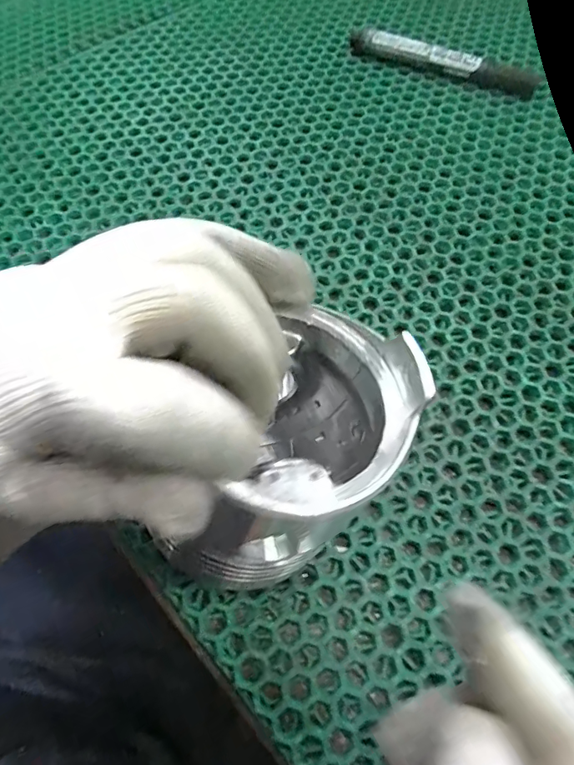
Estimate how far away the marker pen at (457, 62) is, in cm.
36.8
